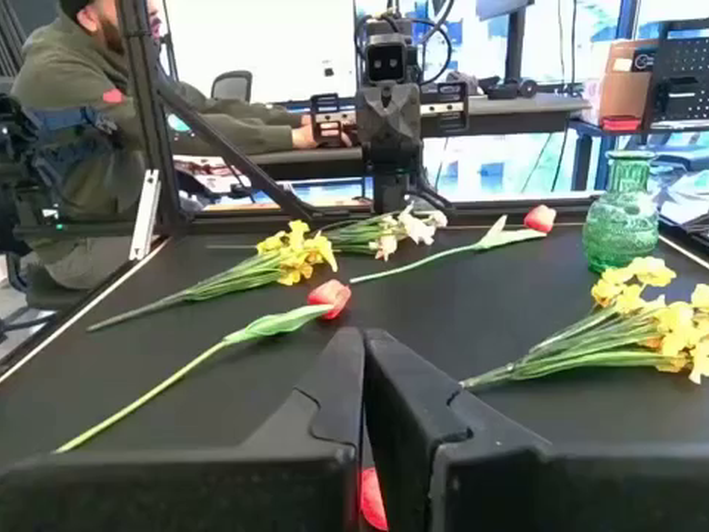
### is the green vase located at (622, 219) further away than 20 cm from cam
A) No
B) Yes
B

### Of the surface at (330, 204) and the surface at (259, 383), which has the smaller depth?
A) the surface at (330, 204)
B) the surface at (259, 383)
B

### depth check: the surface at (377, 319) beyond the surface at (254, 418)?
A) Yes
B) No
A

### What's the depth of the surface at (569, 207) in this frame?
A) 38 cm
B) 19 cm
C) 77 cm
C

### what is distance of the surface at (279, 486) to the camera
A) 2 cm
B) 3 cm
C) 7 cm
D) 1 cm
B

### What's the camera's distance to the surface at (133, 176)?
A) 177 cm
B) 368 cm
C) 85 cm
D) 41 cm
C

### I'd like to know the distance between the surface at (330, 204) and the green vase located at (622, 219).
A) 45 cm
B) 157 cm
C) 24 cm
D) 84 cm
A

